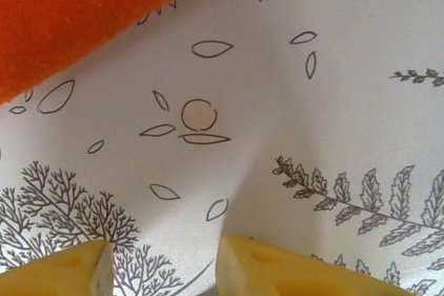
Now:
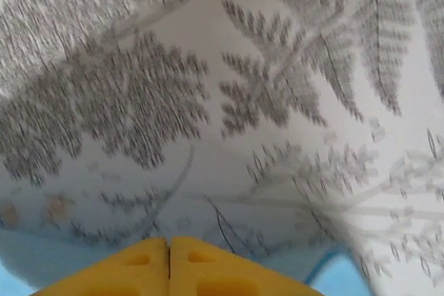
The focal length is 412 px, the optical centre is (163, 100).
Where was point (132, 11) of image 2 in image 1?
out of view
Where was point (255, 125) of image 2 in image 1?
out of view
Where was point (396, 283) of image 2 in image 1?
out of view
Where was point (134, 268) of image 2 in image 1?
on the gripper
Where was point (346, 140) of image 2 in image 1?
out of view
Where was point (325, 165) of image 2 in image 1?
out of view
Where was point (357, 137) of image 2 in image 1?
out of view
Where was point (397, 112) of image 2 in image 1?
out of view
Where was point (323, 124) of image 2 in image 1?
out of view
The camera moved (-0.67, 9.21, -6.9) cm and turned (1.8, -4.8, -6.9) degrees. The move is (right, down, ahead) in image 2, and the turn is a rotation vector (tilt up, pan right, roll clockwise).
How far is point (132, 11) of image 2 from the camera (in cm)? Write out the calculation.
In image 1: out of view, so can't triangulate
Estimated depth ≈ 17.3 cm
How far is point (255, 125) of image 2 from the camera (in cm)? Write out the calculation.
In image 1: out of view, so can't triangulate
Estimated depth ≈ 16.5 cm
